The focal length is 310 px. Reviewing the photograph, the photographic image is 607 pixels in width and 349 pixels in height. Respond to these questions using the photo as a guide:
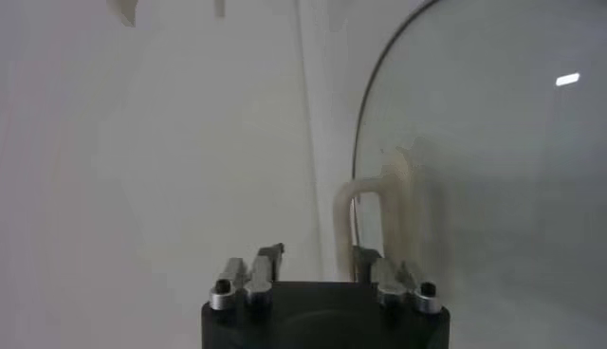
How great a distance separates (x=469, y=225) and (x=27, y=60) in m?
0.62

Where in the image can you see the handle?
[343, 222]

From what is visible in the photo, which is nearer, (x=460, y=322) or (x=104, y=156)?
(x=460, y=322)

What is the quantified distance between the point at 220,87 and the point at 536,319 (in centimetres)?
49.1

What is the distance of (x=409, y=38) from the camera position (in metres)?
0.22

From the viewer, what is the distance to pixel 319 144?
0.49 metres

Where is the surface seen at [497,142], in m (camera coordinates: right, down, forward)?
(0.100, -0.017, 0.161)

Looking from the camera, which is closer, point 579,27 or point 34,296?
point 579,27

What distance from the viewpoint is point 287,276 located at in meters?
0.54

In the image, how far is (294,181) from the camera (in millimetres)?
534

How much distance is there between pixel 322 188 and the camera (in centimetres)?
49.5

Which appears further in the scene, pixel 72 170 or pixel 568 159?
pixel 72 170

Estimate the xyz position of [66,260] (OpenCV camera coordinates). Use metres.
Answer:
(-0.371, 0.131, 0.480)

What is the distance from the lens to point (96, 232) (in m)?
0.49

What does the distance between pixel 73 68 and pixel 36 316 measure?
1.261 feet

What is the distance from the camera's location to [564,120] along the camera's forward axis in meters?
0.13

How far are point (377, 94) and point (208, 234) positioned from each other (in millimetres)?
366

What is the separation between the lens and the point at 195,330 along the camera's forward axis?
51.2cm
